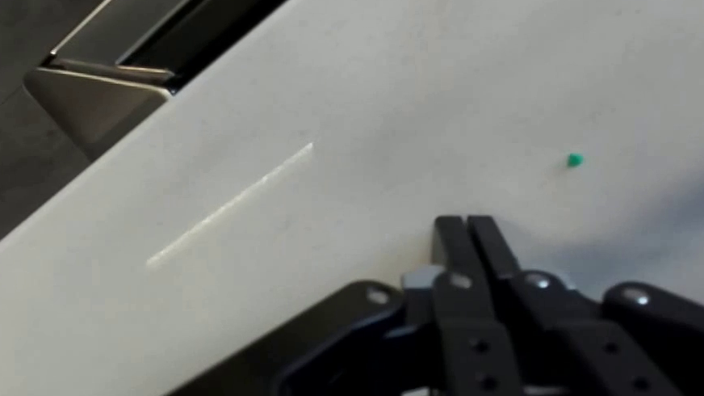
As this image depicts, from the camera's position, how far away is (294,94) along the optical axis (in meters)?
0.162

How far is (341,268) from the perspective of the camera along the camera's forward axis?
0.181 m

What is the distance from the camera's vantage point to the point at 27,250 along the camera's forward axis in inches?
7.41

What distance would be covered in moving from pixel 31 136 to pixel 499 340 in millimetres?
1248

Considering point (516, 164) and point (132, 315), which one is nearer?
point (516, 164)

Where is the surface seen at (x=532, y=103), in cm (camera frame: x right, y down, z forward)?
(4.8, -2.5, 15.8)

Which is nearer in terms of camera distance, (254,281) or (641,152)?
(641,152)

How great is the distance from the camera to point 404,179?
169mm

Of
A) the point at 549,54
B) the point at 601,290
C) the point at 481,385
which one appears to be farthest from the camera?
the point at 601,290

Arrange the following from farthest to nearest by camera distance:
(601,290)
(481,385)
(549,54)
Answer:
(601,290), (549,54), (481,385)

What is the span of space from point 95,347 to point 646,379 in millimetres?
173

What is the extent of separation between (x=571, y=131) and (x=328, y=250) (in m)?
0.077

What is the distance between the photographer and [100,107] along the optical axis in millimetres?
218

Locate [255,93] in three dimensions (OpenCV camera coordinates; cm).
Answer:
(-2.6, -2.9, 16.2)

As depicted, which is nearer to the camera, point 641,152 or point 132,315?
point 641,152

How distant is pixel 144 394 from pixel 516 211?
140mm

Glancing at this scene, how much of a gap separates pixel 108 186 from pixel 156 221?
0.68 inches

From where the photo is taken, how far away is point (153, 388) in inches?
8.05

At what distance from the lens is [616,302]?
119 mm

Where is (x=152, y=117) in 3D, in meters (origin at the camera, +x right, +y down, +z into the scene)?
(-0.056, -0.023, 0.168)

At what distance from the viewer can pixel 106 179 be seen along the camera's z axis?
17.6 centimetres

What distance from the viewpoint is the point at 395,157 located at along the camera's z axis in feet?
0.546

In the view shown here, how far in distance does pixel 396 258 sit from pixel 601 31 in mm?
83
